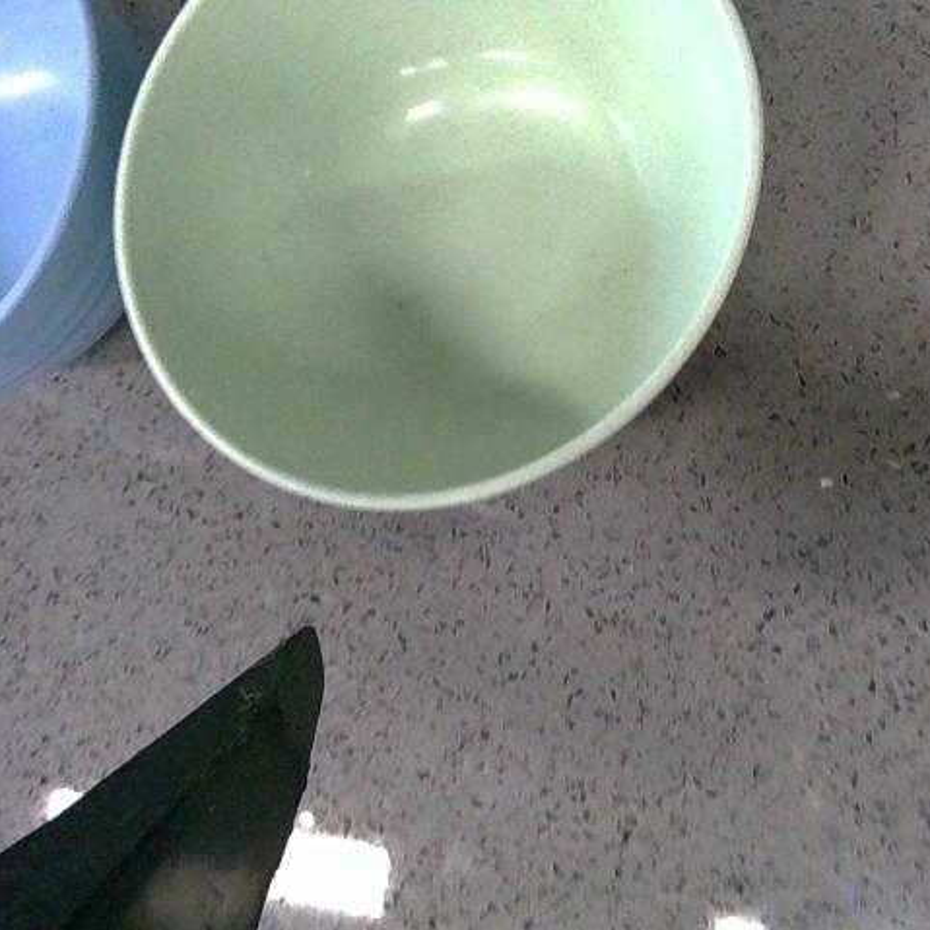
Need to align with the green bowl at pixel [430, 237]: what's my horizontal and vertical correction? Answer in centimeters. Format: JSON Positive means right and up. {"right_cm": -4.3, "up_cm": 2.1}
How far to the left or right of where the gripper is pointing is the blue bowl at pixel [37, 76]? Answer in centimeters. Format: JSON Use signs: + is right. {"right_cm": -17.5}
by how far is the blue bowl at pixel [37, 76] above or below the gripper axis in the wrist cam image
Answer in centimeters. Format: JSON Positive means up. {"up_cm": 5.7}
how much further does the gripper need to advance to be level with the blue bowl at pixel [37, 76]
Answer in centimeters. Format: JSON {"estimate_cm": 19.9}
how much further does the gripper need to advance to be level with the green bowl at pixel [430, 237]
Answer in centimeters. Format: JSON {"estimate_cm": 13.8}
